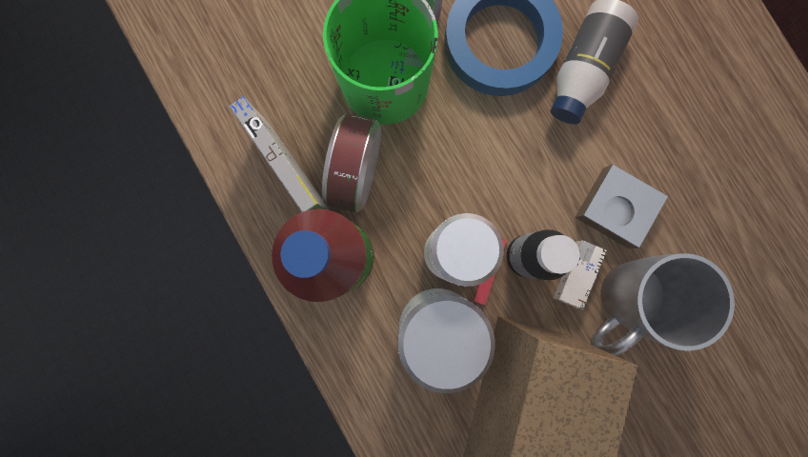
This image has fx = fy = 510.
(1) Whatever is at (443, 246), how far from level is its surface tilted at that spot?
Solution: approx. 0 degrees
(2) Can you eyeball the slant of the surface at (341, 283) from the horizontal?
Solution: approx. 59 degrees
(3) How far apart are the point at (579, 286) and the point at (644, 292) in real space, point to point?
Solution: approx. 7 cm
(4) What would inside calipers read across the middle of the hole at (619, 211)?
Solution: approx. 3 cm
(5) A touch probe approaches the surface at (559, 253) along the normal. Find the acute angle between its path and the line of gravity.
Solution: approx. 0 degrees
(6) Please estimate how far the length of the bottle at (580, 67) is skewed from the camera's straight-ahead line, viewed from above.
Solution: approx. 25 degrees
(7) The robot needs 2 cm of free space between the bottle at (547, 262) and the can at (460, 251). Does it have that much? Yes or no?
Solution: yes
